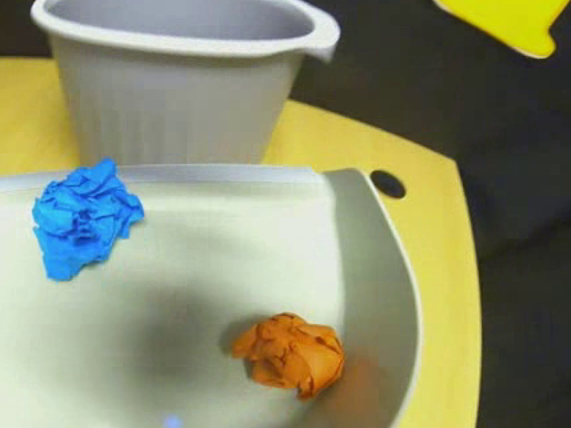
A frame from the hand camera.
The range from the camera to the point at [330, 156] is 58.6cm.
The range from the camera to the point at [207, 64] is 25.5cm.
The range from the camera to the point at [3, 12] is 48.3cm.
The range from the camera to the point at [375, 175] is 58.4cm.
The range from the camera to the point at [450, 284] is 49.8cm.
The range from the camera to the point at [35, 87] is 56.0cm.
